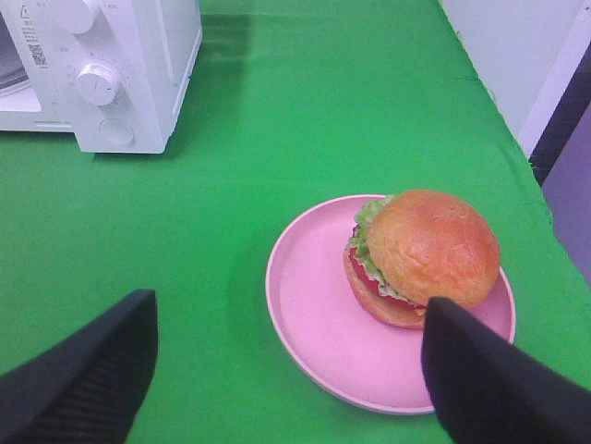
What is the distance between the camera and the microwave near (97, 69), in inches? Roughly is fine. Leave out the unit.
17
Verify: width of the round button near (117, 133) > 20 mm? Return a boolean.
True
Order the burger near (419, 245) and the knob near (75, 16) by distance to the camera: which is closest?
burger
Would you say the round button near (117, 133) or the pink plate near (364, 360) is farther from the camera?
round button
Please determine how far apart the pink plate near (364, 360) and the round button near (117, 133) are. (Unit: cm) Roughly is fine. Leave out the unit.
35
